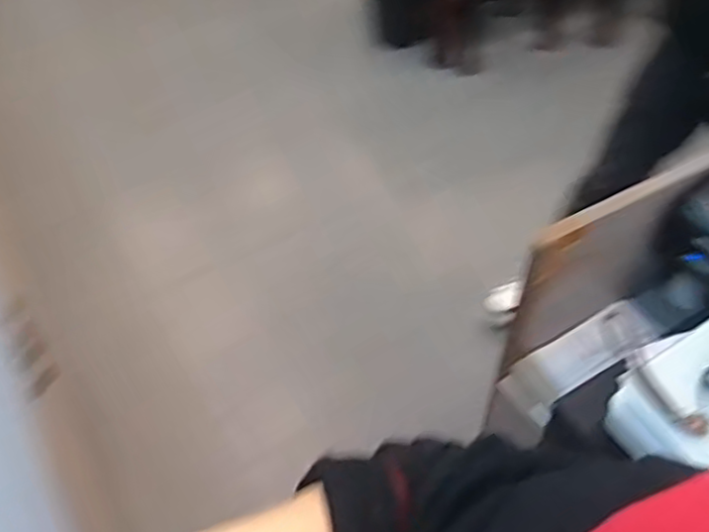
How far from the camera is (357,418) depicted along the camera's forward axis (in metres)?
2.422

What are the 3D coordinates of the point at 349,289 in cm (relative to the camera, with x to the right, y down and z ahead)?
(-1.7, 7.8, 235.5)

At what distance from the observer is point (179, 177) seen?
2.654m

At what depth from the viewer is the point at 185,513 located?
1556mm

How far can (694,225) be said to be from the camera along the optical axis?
75.7cm

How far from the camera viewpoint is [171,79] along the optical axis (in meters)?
2.553

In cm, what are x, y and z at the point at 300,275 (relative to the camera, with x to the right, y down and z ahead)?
(-18.5, 3.3, 243.0)

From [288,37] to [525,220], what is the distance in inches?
40.09

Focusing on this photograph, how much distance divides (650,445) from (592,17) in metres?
1.891

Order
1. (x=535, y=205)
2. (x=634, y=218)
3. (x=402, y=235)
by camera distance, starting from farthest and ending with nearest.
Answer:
1. (x=402, y=235)
2. (x=535, y=205)
3. (x=634, y=218)

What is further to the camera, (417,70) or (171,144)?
(171,144)

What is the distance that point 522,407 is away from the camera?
0.831 m

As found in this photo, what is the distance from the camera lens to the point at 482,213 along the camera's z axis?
2371 mm

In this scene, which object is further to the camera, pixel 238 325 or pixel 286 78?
pixel 238 325

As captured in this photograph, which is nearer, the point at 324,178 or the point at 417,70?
the point at 417,70

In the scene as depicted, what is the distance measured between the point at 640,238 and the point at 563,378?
0.618ft

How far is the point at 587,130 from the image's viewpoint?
6.947 feet

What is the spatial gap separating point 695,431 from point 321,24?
202.6cm

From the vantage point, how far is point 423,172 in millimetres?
2442

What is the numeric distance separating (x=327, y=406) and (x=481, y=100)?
120.4 centimetres

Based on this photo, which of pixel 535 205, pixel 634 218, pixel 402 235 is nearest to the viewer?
pixel 634 218

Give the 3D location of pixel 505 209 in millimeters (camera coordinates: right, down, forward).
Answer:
(509, -191, 2336)

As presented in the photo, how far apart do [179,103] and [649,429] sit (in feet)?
7.491
